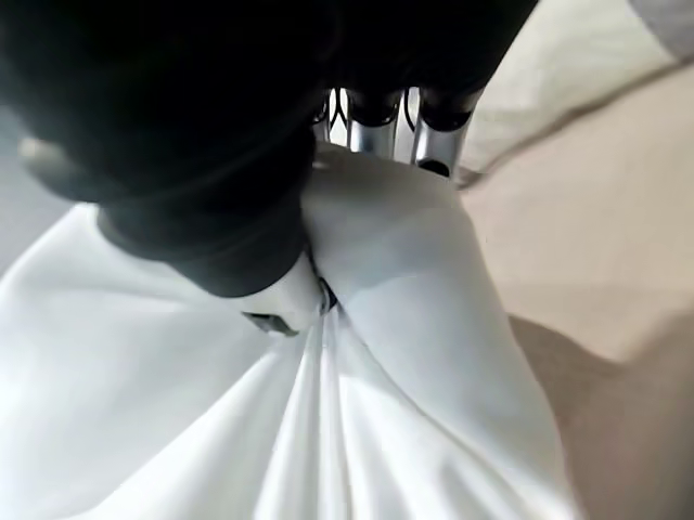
**Question:** distance from camera to the spot at (361, 184)? Roughly is fine. Tell me briefly.
**Answer:** Depth: 96 millimetres.

**Question:** distance from camera to the spot at (480, 41)? Roughly is fine. Tell me briefly.
**Answer:** Depth: 66 millimetres.

**Question:** distance from camera to the spot at (411, 259)? Roughly is fine. Tell me briefly.
**Answer:** Depth: 95 millimetres.

**Question:** distance from camera to the spot at (537, 411)? Roughly is fine. Tell me briefly.
**Answer:** Depth: 96 millimetres.

**Question:** distance from camera to the spot at (342, 215)? Roughly is fine. Tell me briefly.
**Answer:** Depth: 96 millimetres.

**Question:** distance from camera to the spot at (517, 27)? Roughly is fine. Tell me briefly.
**Answer:** Depth: 64 millimetres.

